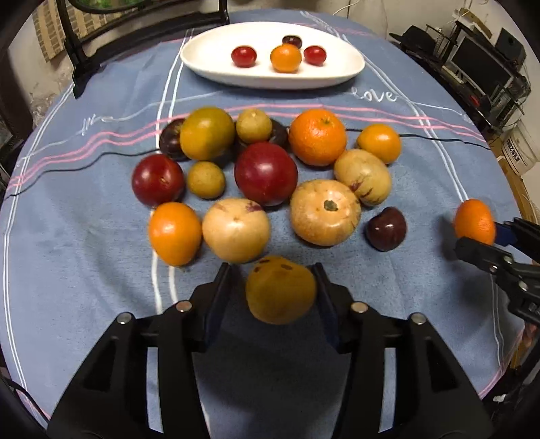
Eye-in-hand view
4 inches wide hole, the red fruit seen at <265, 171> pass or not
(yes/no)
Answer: Yes
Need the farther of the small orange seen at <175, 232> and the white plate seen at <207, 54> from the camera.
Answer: white plate
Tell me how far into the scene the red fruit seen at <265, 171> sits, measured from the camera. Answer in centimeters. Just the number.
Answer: 11.9
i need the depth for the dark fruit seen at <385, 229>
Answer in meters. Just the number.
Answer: 0.123
